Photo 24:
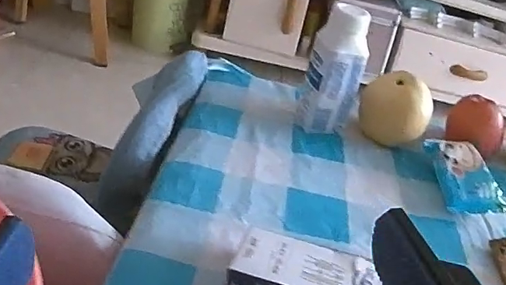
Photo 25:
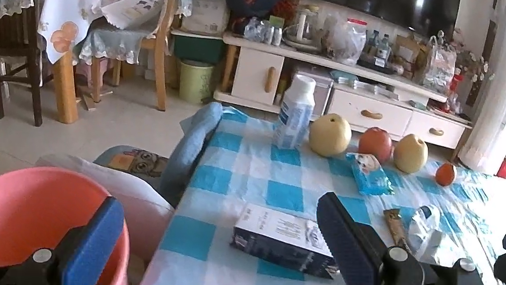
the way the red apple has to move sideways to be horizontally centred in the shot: left.
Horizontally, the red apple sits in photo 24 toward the right.
